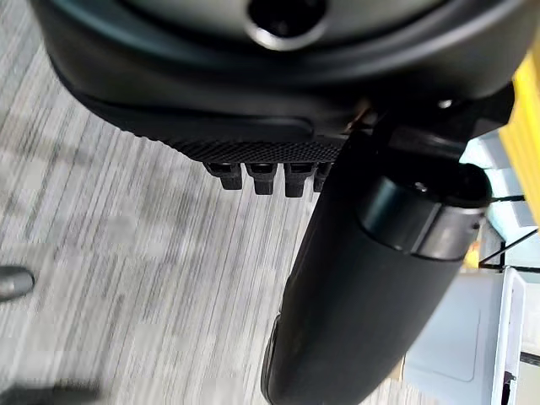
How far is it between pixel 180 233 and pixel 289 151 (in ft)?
1.96

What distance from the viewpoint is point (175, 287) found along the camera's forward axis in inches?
24.39

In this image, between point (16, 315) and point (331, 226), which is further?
point (16, 315)

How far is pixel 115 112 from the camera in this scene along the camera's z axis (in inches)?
2.45

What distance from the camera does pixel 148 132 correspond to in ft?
0.23

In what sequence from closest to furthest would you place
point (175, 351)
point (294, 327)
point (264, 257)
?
point (294, 327) → point (175, 351) → point (264, 257)

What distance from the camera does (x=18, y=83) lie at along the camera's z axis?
443 mm

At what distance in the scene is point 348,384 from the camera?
87 millimetres

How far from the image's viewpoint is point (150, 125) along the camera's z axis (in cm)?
6.6

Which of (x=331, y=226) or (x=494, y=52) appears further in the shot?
(x=331, y=226)

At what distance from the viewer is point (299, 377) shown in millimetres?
91

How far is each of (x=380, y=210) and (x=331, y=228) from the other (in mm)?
14

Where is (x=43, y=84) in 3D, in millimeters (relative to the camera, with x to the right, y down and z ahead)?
(-444, -239, 464)

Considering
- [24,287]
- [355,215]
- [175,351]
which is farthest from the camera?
[175,351]

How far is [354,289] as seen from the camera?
0.07 meters

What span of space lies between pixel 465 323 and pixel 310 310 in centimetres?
107.5

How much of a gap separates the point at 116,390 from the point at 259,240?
472mm

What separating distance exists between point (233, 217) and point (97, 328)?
15.08 inches

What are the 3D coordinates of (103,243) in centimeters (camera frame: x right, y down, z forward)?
(-37.0, 6.1, 52.5)

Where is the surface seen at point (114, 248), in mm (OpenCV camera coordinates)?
(-356, 73, 537)

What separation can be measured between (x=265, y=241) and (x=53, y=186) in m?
0.51

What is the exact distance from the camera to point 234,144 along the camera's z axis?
87 mm

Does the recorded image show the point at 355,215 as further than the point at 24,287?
No
